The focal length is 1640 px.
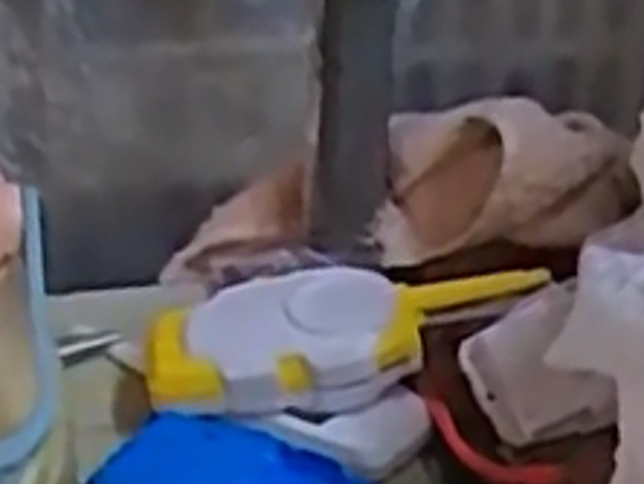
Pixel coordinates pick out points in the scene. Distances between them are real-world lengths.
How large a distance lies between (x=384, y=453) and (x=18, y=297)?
0.180 m

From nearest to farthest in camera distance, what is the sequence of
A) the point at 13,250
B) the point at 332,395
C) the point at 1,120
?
the point at 13,250, the point at 332,395, the point at 1,120

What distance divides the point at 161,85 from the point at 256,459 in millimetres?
324

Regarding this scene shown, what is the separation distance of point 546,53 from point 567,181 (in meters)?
0.247

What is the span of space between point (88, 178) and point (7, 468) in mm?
357

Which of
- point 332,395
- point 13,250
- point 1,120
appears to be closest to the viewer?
point 13,250

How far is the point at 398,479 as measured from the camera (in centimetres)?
64.2

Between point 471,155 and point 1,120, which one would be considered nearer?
point 471,155

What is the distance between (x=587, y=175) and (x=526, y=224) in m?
0.033

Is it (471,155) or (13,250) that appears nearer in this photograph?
(13,250)

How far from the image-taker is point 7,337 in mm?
534

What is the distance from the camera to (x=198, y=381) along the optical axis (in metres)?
0.652

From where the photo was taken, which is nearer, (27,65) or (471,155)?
(471,155)

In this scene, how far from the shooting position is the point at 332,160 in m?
0.752

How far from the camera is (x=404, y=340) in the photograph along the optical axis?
2.142 feet

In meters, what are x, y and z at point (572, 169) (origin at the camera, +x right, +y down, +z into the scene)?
(0.105, -0.030, 0.687)

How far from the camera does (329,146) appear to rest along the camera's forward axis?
74.1 cm

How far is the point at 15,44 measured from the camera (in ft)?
2.810

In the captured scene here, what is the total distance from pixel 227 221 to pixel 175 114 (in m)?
0.172

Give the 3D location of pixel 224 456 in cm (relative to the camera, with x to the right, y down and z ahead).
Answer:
(-3.8, 8.3, 63.3)

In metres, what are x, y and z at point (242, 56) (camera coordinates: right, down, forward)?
(-0.043, -0.100, 0.886)

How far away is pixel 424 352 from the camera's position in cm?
68.6

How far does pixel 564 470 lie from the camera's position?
2.075 feet
